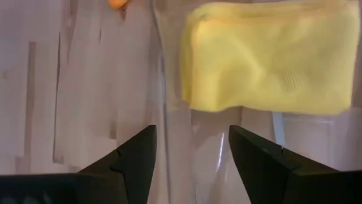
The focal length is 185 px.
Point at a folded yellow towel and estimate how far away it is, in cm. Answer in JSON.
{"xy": [266, 54], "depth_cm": 15.1}
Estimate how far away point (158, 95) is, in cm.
21.6
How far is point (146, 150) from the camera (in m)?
0.08
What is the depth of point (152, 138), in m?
0.09
